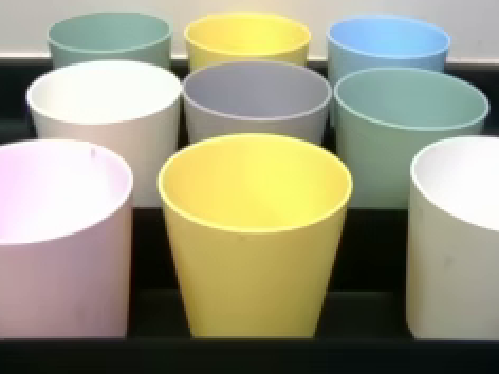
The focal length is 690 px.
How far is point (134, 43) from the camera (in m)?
0.468
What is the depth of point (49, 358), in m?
0.273
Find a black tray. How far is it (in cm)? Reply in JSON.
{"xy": [362, 364], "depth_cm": 28.2}
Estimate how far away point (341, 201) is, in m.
0.270
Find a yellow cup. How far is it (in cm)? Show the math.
Location: (254, 187)
Edges: (255, 134), (255, 334)
Size in pixels = 334 - 134 = 200 px
Real size ~ 8.9 cm
Distance from the camera = focal length * real size / size in pixels = 690 * 8.9 / 200 = 30.7 cm
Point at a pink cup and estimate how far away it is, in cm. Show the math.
Location: (28, 203)
Edges: (30, 142), (30, 337)
Size in pixels = 337 - 142 = 195 px
Real size ~ 8.3 cm
Distance from the camera = focal length * real size / size in pixels = 690 * 8.3 / 195 = 29.4 cm
